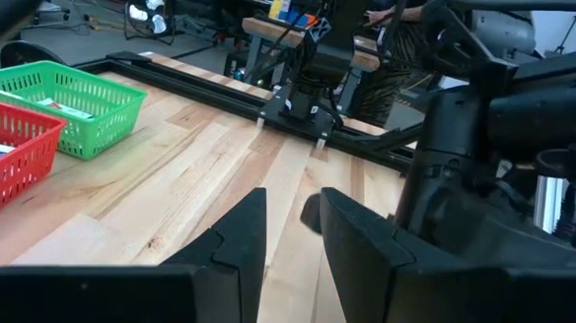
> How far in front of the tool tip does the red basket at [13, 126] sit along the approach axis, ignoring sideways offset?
20.2cm.
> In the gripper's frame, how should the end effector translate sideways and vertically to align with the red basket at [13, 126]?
Left 25.9cm, then down 3.0cm.
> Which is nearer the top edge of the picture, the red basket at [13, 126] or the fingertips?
The red basket at [13, 126].
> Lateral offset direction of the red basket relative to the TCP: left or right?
Left.
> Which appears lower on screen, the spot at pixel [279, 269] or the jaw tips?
The spot at pixel [279, 269].
